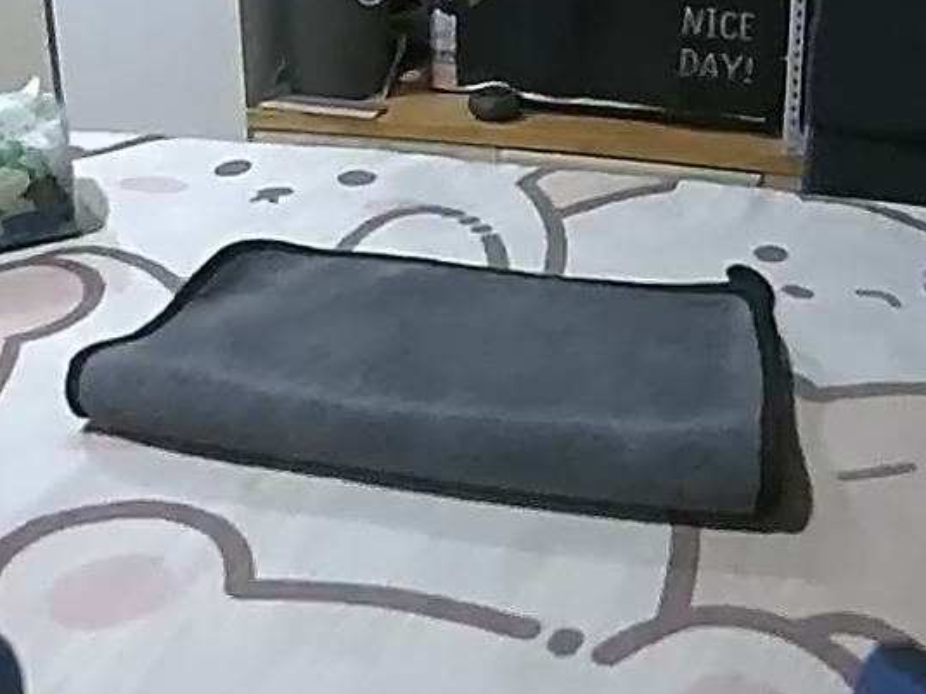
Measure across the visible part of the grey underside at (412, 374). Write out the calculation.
Real size ~ 28.7 cm
Edge pixels: (115, 345), (763, 410)
Apparent size = sqrt((763 - 115)**2 + (410 - 345)**2) = 651 px
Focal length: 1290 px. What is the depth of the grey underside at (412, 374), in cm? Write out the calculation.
Depth = focal length * real size / apparent size = 1290 * 28.7 / 651 = 56.9 cm
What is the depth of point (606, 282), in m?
0.65
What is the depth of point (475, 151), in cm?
236.6
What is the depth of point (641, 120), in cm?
237.3
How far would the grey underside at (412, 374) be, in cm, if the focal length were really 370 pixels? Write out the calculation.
Depth = focal length * real size / apparent size = 370 * 28.7 / 651 = 16.3 cm
